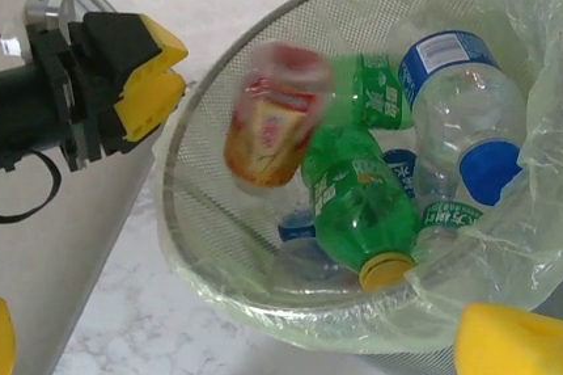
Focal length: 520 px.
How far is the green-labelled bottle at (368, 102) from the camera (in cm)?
39.7
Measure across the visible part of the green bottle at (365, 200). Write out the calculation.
True size ≈ 6.0 cm
Edge pixels: (316, 228), (399, 181)
Size in the image = √((399 - 316)² + (228 - 181)²) = 95 px
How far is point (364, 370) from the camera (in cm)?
49.4
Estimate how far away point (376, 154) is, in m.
0.351
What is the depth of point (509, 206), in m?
0.219
